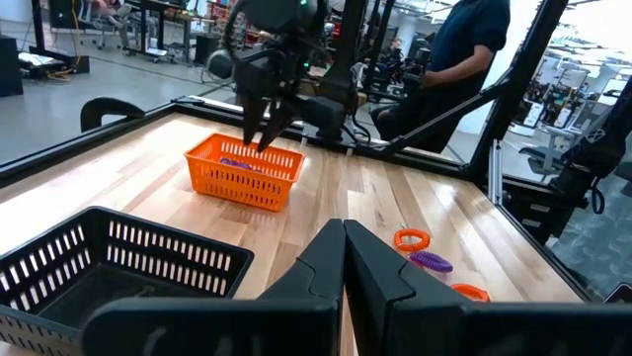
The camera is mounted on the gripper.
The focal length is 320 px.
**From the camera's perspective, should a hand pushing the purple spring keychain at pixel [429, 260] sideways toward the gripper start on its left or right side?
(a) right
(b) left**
(a)

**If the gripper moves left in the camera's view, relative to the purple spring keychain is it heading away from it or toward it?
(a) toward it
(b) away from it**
(b)

